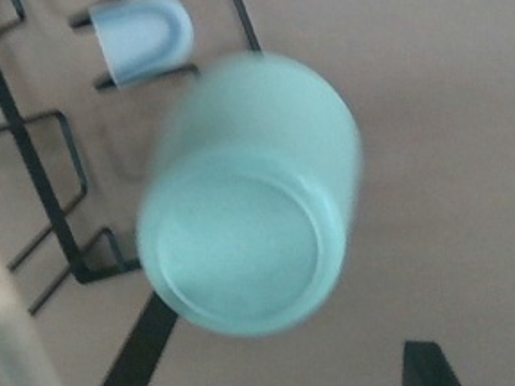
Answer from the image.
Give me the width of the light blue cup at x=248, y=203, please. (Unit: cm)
5.4 cm.
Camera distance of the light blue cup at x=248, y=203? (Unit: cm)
17.6 cm.
